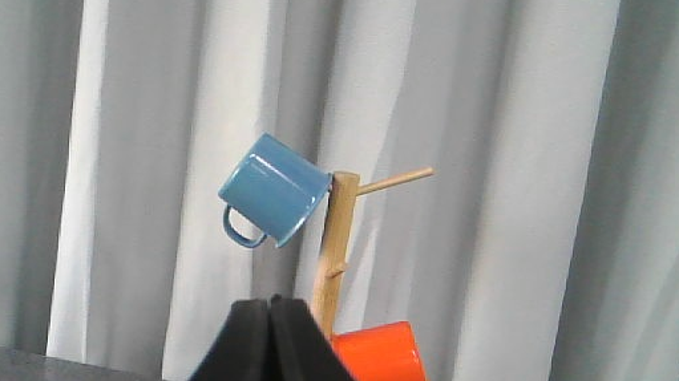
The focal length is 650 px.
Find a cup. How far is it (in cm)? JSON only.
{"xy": [275, 187], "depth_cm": 49.9}
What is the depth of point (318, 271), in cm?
53.0
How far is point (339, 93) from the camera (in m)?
0.659
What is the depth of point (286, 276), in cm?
71.7
